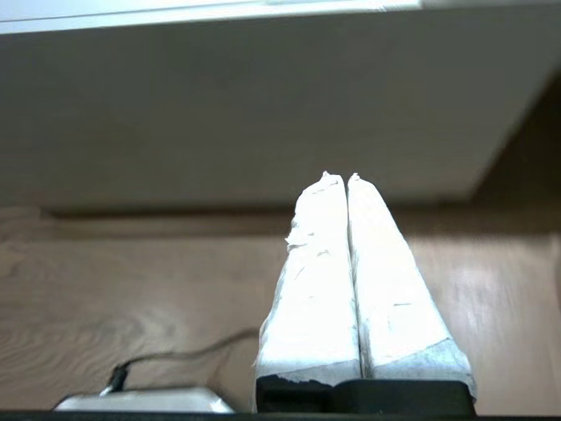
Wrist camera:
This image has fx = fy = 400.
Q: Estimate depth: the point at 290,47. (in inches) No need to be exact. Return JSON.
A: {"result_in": 18}
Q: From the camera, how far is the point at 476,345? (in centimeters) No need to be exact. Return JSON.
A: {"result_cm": 79}
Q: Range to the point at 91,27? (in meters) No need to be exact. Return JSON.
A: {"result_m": 0.45}
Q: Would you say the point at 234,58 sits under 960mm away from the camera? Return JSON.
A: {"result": true}
